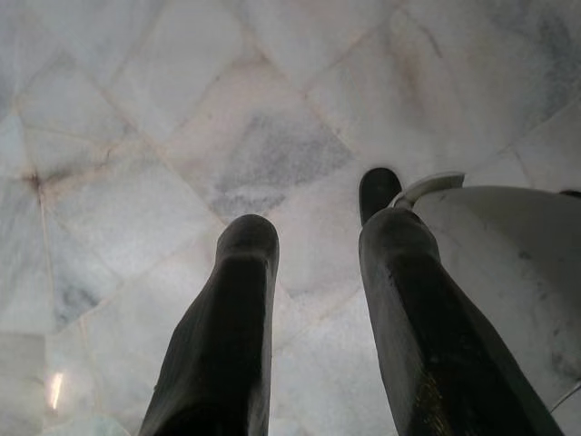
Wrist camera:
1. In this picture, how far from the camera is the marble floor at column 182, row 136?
24.0 in.
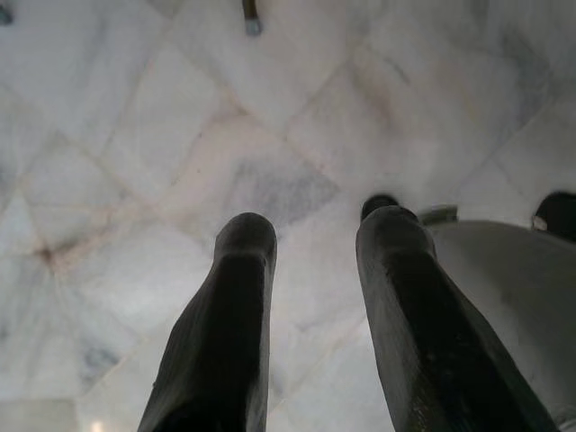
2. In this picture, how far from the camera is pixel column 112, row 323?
26.7 in.
